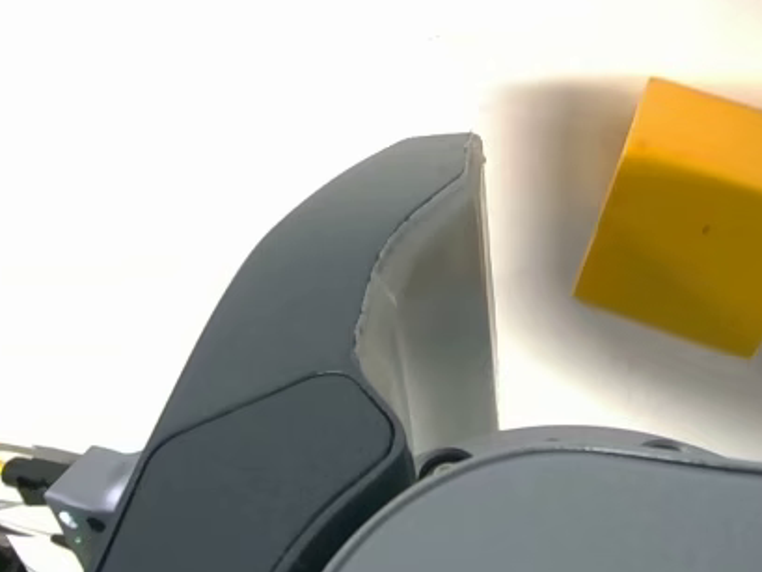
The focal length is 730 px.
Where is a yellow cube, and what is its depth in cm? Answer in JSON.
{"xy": [716, 211], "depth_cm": 14.0}
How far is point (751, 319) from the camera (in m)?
0.148
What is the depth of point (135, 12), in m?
0.210
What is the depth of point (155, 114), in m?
0.227
